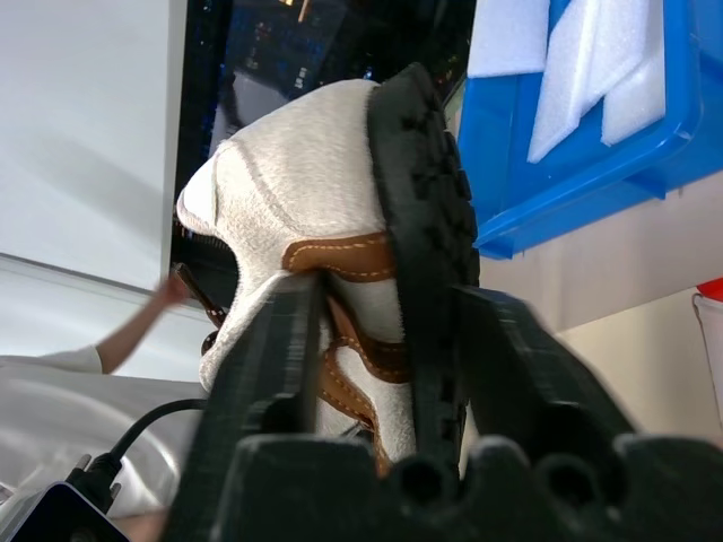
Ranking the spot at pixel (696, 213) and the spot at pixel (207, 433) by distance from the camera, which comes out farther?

The spot at pixel (696, 213)

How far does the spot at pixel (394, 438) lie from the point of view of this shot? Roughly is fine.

Approximately 110 millimetres

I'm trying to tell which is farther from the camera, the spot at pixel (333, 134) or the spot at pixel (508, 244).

The spot at pixel (508, 244)

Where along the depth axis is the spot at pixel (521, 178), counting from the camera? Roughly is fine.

Approximately 419 millimetres

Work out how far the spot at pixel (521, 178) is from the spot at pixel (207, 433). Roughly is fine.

Approximately 410 millimetres

